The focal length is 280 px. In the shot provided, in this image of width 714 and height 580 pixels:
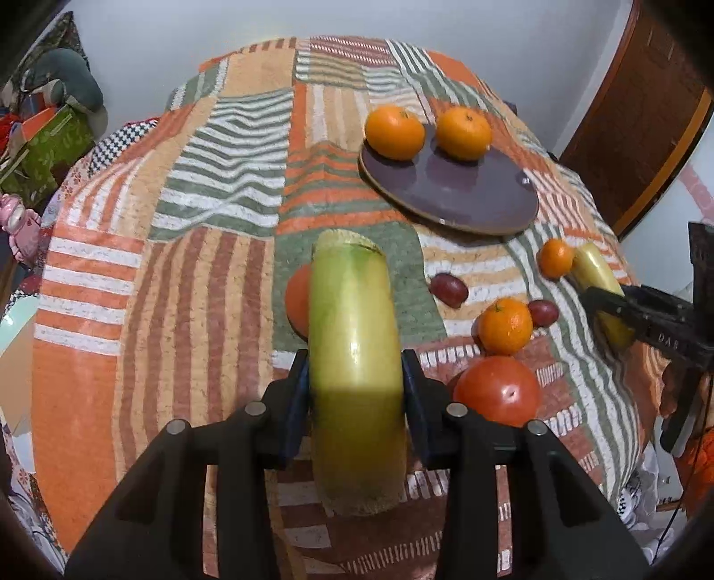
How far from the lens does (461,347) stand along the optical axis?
0.162 m

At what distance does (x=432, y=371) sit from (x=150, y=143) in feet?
1.243

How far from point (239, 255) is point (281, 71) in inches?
13.96

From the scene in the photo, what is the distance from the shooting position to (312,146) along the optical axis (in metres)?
0.255

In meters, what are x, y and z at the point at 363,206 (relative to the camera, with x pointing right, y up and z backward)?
(0.005, 0.066, -0.217)

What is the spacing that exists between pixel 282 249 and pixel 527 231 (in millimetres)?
221

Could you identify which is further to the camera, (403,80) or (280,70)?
(403,80)

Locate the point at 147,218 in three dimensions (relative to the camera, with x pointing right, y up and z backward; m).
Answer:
(-0.178, 0.058, -0.176)

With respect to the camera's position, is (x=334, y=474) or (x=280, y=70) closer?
(x=334, y=474)

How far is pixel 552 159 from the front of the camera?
163.0cm

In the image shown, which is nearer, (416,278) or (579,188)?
(416,278)

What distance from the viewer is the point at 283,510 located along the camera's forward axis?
9.0 centimetres

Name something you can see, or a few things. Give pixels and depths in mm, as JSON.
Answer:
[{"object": "purple plate", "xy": [468, 197], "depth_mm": 239}]

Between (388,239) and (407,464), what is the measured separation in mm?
152

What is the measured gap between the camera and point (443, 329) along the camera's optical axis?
16.7 centimetres

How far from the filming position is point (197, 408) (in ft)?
0.399

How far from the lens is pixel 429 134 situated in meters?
0.286

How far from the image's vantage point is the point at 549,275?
197 millimetres
